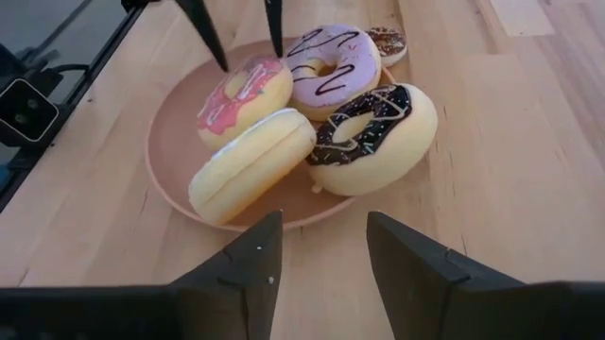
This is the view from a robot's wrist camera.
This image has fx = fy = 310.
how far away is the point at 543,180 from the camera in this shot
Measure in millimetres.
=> 204 millimetres.
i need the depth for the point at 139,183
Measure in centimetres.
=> 24.5 centimetres.
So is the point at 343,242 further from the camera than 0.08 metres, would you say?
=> Yes.
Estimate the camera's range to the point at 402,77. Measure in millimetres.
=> 277 millimetres.
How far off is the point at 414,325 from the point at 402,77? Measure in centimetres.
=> 24.5 centimetres.
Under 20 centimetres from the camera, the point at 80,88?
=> No.
